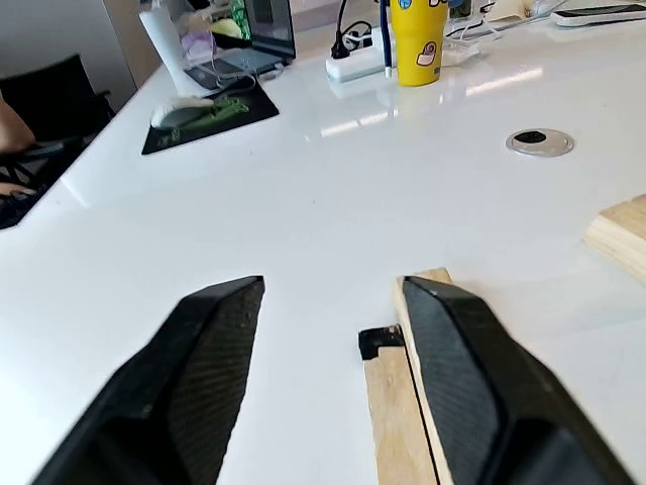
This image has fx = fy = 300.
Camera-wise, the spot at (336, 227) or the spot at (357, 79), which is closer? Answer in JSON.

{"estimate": "spot at (336, 227)"}

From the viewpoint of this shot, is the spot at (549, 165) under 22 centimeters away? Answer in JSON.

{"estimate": false}

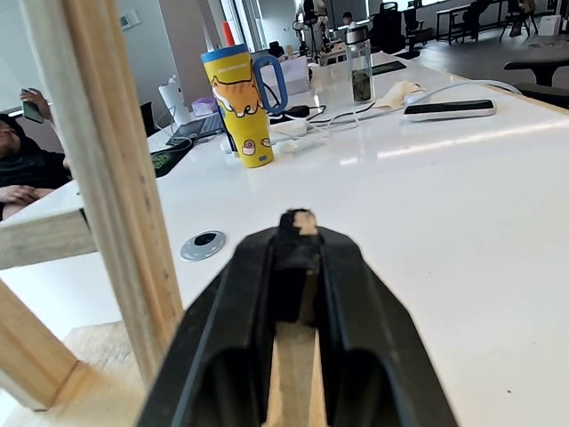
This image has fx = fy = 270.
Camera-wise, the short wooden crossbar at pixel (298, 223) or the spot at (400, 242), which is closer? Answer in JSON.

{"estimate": "short wooden crossbar at pixel (298, 223)"}

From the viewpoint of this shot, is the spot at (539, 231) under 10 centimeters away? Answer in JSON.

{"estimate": false}

